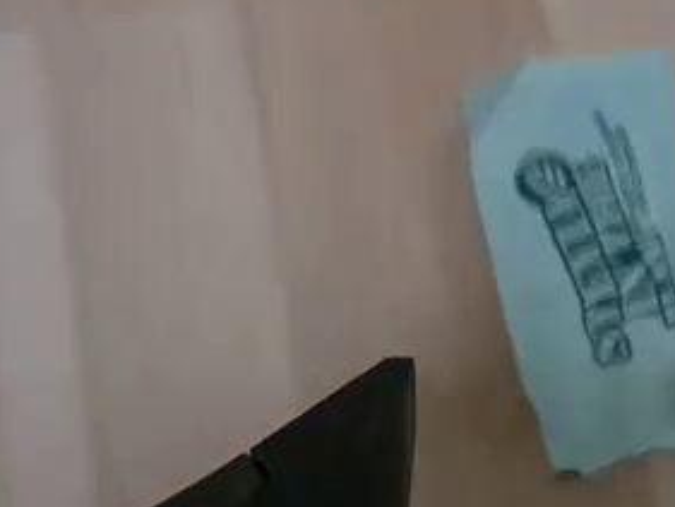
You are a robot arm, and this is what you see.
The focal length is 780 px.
Q: What distance separates point (x=323, y=323) from the camera?
A: Approximately 11.8cm.
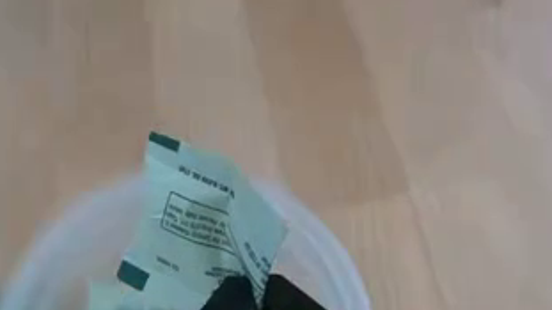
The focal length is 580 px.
Q: What distance separates point (x=91, y=43) from the camera?
A: Approximately 26.9cm.
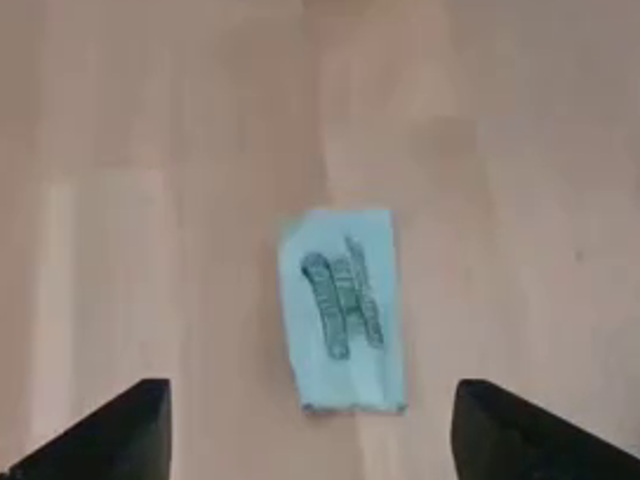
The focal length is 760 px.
Q: What distance separates point (x=436, y=102) from the camera?
A: Approximately 25.3cm.
